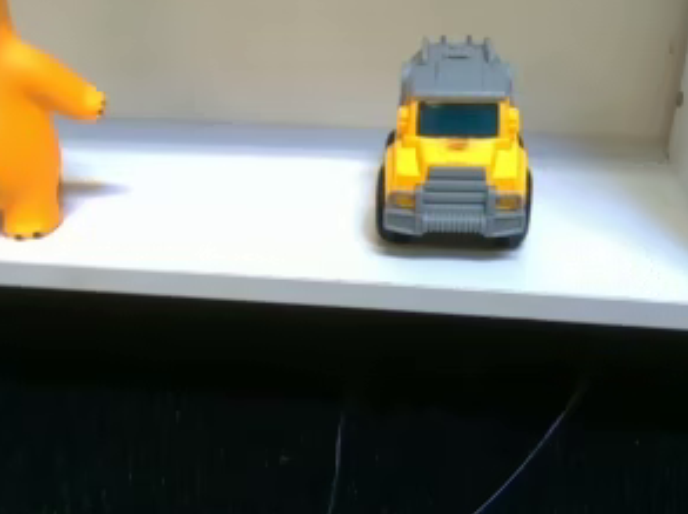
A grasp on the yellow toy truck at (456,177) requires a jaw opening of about 0.052 m.
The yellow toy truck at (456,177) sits 0.290 m from the camera.
